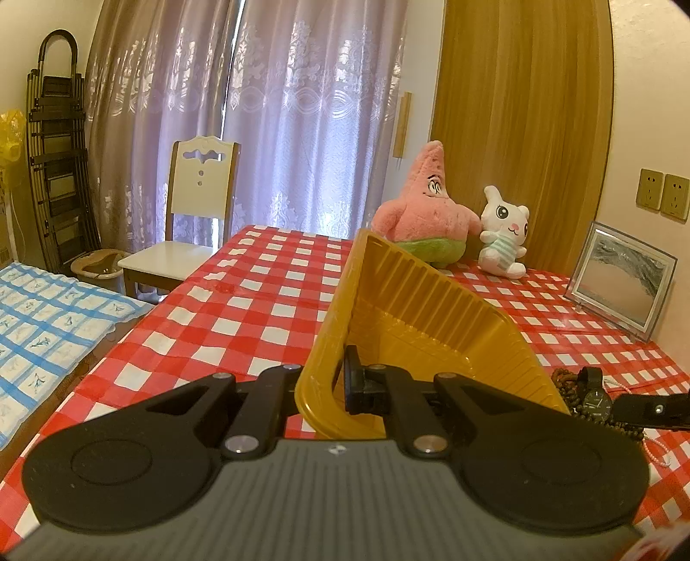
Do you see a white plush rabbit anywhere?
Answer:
yep
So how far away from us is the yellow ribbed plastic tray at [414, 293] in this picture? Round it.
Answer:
The camera is 34 cm from the yellow ribbed plastic tray at [414, 293].
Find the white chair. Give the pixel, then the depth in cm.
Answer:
[194, 215], 150 cm
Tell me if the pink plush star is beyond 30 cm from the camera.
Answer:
yep
